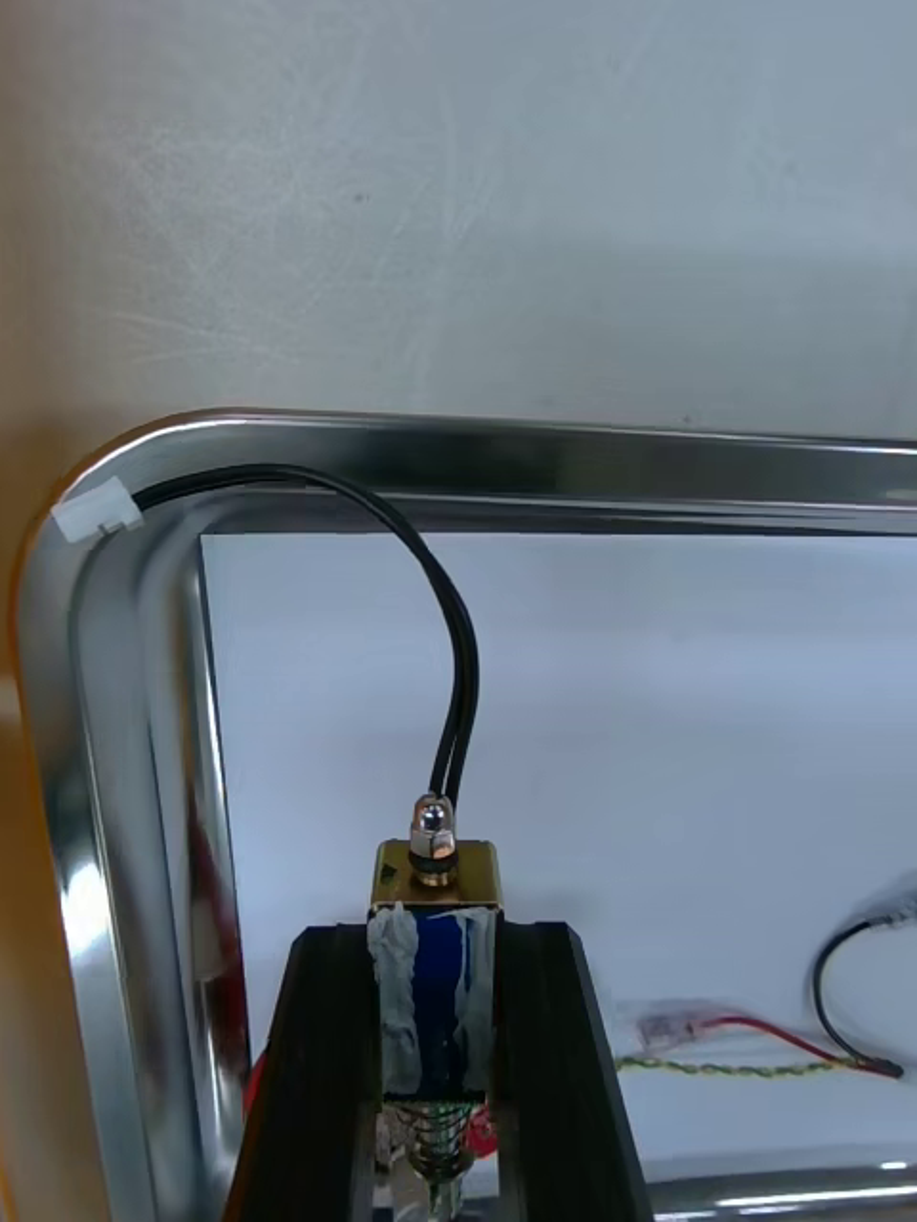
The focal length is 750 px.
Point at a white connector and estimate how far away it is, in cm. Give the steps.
Location: (96, 514)
Edges: (62, 533), (130, 499)
Size in pixels = sqrt((130 - 62)^2 + (533 - 499)^2) = 76 px
Physical size ≈ 1.2 cm
Depth = focal length * physical size / size in pixels = 750 * 1.2 / 76 = 11.8 cm
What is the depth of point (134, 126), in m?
0.124
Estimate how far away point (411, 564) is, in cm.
15.3
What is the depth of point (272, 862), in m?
0.177
